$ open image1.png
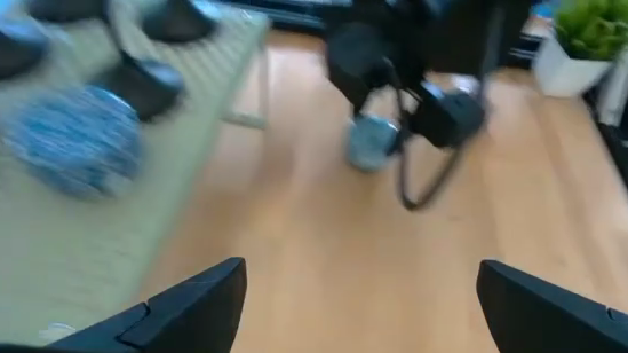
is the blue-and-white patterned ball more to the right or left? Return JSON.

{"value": "left"}

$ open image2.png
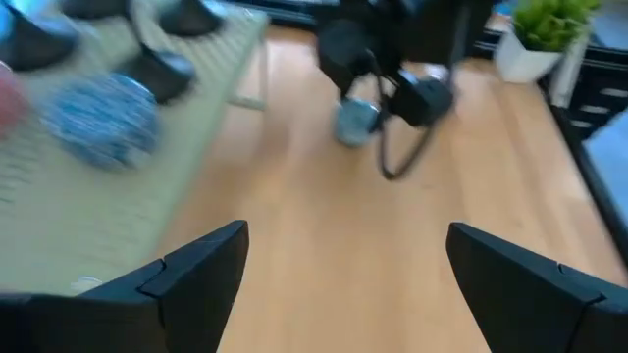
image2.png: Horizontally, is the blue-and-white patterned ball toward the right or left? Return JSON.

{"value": "left"}

